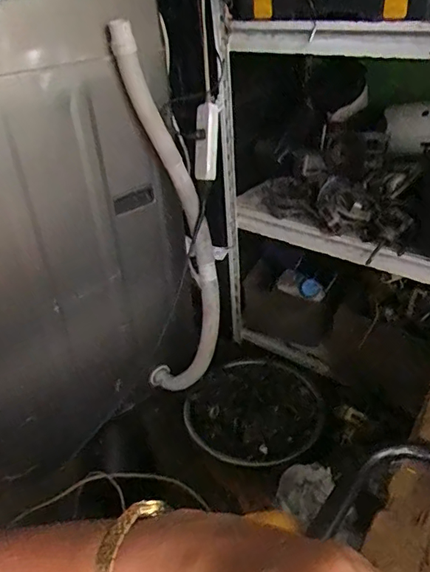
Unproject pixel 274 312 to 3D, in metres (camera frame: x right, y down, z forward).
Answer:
(0.156, 0.070, 1.251)

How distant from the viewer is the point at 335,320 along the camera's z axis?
113.5 cm

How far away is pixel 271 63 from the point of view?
38.32 inches

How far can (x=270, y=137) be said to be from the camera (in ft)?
3.665

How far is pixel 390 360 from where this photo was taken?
101.3 centimetres

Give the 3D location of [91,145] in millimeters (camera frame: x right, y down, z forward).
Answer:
(-211, -240, 811)

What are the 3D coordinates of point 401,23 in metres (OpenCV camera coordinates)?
(0.277, -0.390, 0.712)

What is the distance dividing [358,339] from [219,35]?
683 mm

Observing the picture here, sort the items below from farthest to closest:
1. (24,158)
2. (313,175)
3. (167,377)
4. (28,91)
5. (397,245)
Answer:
(167,377)
(313,175)
(397,245)
(24,158)
(28,91)

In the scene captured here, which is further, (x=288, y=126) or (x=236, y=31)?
(x=288, y=126)

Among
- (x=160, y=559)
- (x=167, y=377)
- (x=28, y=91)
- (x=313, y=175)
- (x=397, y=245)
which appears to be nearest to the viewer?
(x=160, y=559)

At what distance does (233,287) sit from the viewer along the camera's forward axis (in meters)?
1.258

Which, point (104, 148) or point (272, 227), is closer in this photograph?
point (104, 148)

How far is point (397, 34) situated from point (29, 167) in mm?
638

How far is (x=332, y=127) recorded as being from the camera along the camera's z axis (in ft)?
3.632

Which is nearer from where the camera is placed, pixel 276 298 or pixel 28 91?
pixel 28 91

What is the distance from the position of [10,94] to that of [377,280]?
0.812 meters

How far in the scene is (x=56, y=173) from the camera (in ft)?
2.902

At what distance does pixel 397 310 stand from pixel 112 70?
28.66 inches

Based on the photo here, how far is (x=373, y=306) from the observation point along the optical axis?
106.2 centimetres

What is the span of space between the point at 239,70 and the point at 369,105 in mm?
333

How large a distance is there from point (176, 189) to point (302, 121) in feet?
1.271

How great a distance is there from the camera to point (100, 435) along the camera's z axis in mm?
1142
